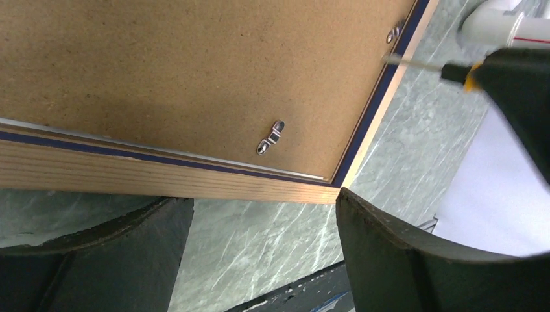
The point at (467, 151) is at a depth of 66.5 cm.
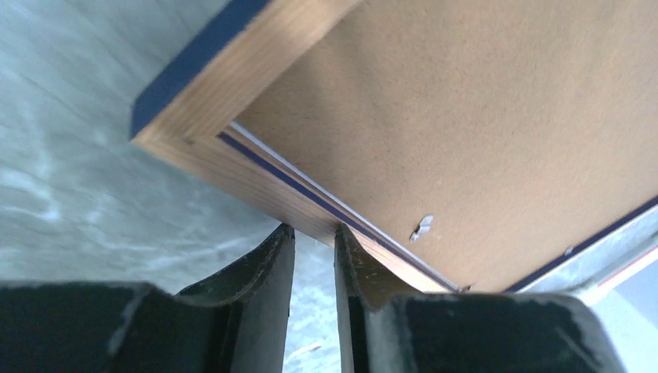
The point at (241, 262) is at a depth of 9.6 cm.
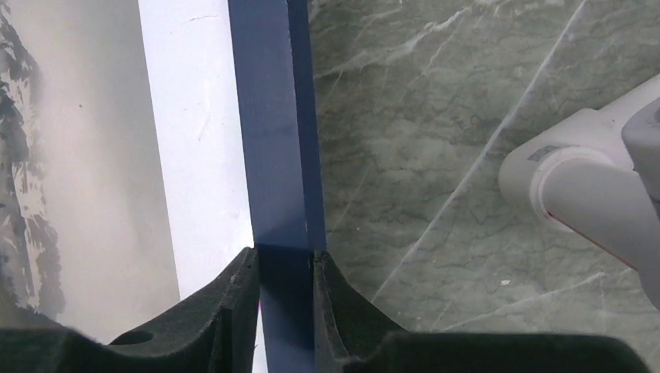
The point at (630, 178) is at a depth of 12.7 cm.
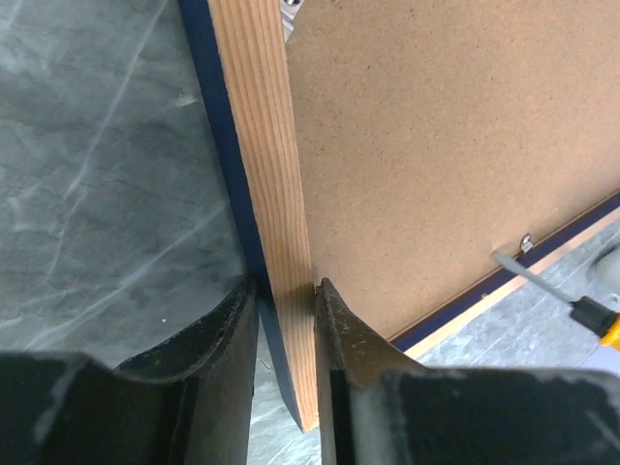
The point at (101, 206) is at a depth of 10.6 cm.
